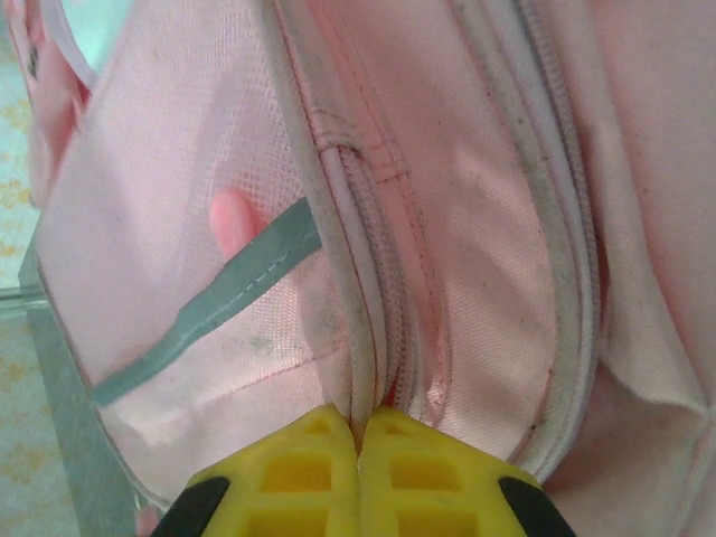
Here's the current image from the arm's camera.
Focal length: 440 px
[request] Please report the distance between the lens and point (225, 115). In millimetres, please.
[reply] 105 mm
[request] Measure point (180, 231) to point (303, 289), straight line. In millimetres, please.
[reply] 58 mm
[request] Please compute the straight-line distance between point (225, 115) and point (129, 206). In millimetres, please.
[reply] 72 mm
[request] Along the viewing direction, how far away is point (65, 218) in millimetres?
[reply] 194 mm
[request] Does point (180, 231) fall at a range of less than 200 mm from the camera?
[reply] Yes
[request] depth check: point (303, 289) vs point (129, 206), which is farther
[reply] Point (129, 206)
[request] From point (226, 173), how far is point (65, 218) in millimetres?
[reply] 130 mm
[request] Point (226, 173) — depth in millimetres?
[reply] 110 mm
